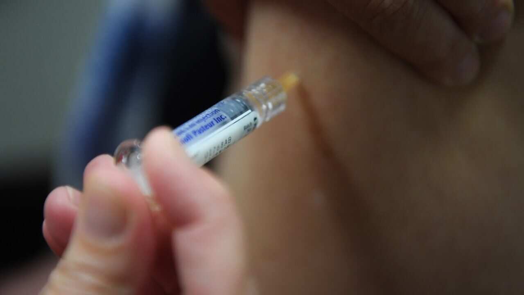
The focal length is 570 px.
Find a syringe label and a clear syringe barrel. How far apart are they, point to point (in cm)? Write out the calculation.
Syringe label: pixel (222, 138), depth ≈ 16.5 cm
Clear syringe barrel: pixel (217, 124), depth ≈ 16.4 cm
Offset across the image ≈ 0.4 cm
Depth offset = 16.5 − 16.4 = 0.1 cm
Distance = √(offset across the image² + depth offset²) = √(0.4² + 0.1²) = 0.4 cm
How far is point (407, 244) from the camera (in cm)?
18.4
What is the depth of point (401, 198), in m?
0.183
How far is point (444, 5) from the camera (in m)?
0.169
